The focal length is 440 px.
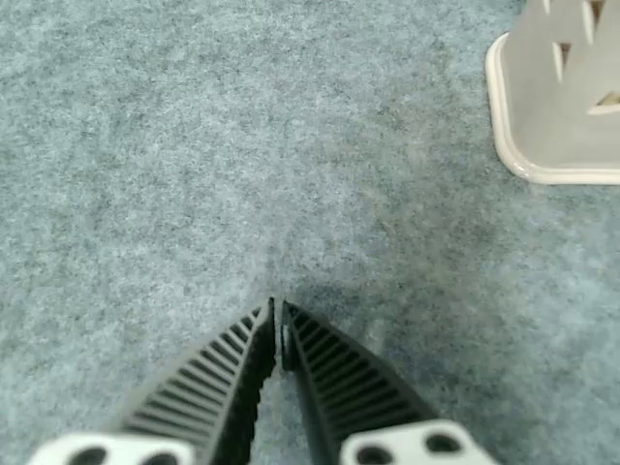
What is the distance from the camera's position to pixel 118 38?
0.637ft

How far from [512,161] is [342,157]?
6.6 cm

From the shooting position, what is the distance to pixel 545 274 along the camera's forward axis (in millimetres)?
160

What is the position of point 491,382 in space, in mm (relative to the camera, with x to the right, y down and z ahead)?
(62, 51, 149)

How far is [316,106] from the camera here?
7.18 inches

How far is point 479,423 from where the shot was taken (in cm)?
14.6

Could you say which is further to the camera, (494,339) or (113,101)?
(113,101)

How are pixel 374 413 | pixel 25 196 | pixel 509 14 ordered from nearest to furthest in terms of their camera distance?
pixel 374 413 → pixel 25 196 → pixel 509 14

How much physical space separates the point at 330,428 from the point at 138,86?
0.534ft

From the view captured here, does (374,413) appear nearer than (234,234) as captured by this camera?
Yes

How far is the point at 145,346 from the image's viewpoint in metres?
0.15

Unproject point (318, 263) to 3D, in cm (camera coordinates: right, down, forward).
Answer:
(0.4, 1.2, 16.2)

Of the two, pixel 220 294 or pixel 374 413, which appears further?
pixel 220 294

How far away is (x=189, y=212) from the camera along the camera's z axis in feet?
0.55

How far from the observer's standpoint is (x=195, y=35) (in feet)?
0.64

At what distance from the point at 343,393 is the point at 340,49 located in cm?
15.1

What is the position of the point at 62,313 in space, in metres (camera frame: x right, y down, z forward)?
(-0.088, 0.029, 0.158)

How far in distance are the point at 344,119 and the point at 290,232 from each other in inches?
2.09

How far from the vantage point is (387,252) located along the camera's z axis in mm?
163

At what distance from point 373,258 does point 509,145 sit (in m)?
0.07

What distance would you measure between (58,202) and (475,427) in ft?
0.56

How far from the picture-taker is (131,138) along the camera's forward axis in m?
0.18

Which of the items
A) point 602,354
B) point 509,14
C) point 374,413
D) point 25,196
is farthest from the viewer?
point 509,14
